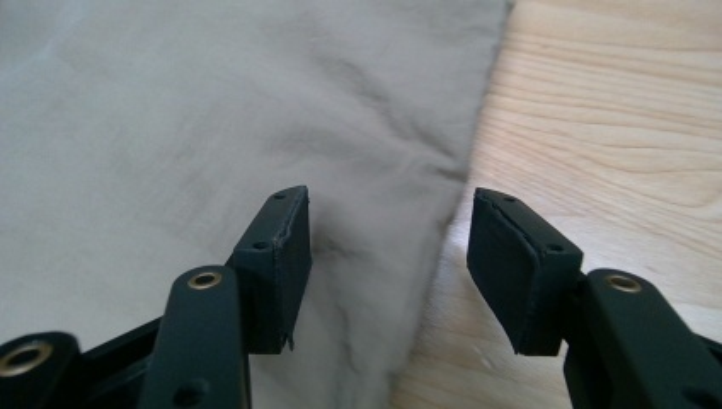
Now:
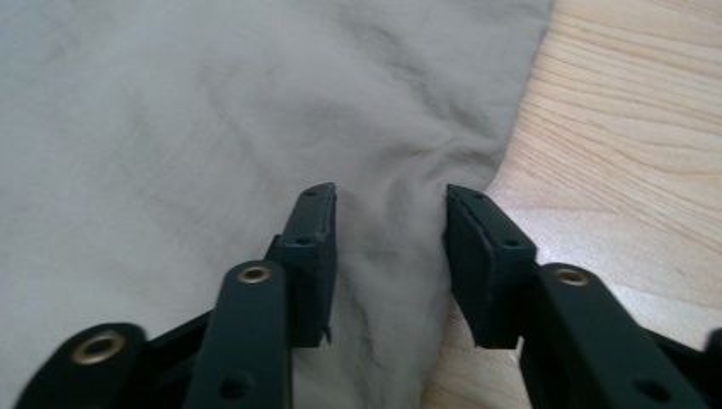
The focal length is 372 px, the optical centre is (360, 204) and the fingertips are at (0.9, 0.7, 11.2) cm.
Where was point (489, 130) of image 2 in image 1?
[449, 147]
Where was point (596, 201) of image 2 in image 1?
[564, 206]
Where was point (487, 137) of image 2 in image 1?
[448, 153]
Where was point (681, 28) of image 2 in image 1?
[640, 35]
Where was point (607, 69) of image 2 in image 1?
[567, 79]
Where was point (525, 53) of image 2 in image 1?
[479, 71]
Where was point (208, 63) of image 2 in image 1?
[192, 103]
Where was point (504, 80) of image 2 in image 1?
[460, 98]
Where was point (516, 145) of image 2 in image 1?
[482, 158]
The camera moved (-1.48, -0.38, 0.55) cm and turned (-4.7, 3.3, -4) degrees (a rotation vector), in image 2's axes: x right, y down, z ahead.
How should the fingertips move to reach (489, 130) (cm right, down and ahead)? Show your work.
Same point in image 1: (449, 147)
Lens distortion: small
Corrected for the turn = (449, 147) rotated by (4.7, -3.3, 4) degrees = (433, 122)
Shift in x = 433 - 489 = -56 px
Pixels from centre = 433 - 360 = 73 px
Depth = (focal length * move right - pixels from centre * move ahead) / shift = (372 * (-1.48) - 73 * 0.55) / (-56) = (-550.56 - 40.15) / (-56) = -590.71 / (-56) = 10.5 cm
Right of the camera = (x - centre x) * depth / focal length = (489 - 360) * 10.5 / 372 = 3.6 cm
Down from the camera = (y - centre y) * depth / focal length = (130 - 204) * 10.5 / 372 = -2.1 cm
Offset = (right, down, depth) - fingertips = (3.6, -2.1, 10.5) - (0.9, 0.7, 11.2) = (2.7, -2.8, -0.7) cm
Would closing now pinch that exact spot? no
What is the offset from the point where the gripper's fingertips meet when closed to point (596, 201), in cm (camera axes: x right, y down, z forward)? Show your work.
Same point in image 1: (564, 206)
Lens distortion: small
Corrected for the turn = (564, 206) rotated by (4.7, -3.3, 4) degrees = (538, 189)
Shift in x = 538 - 596 = -58 px
Pixels from centre = 538 - 360 = 178 px
Depth = (focal length * move right - pixels from centre * move ahead) / shift = (372 * (-1.48) - 178 * 0.55) / (-58) = (-550.56 - 97.9) / (-58) = -648.46 / (-58) = 11.2 cm
Right of the camera = (x - centre x) * depth / focal length = (596 - 360) * 11.2 / 372 = 7.1 cm
Down from the camera = (y - centre y) * depth / focal length = (201 - 204) * 11.2 / 372 = -0.1 cm
Offset = (right, down, depth) - fingertips = (7.1, -0.1, 11.2) - (0.9, 0.7, 11.2) = (6.2, -0.8, 0.0) cm
Would closing now pinch that exact spot? no
